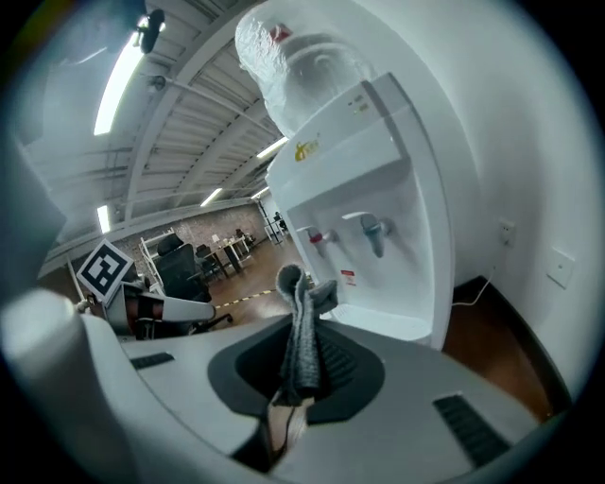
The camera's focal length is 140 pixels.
| farther item, the spot at [360, 177] vs the spot at [402, 146] | The spot at [360, 177] |
| more distant of the spot at [391, 215] / the spot at [285, 307] | The spot at [285, 307] |
| spatial distance the spot at [402, 146] to the spot at [285, 307] | 52.6 inches |
| farther of the spot at [196, 125] and the spot at [422, 327] | The spot at [196, 125] |
| d(the spot at [422, 327], the spot at [360, 177]) | 10.8 inches |
| camera-to-spot at [277, 165] distance | 10.3 inches |
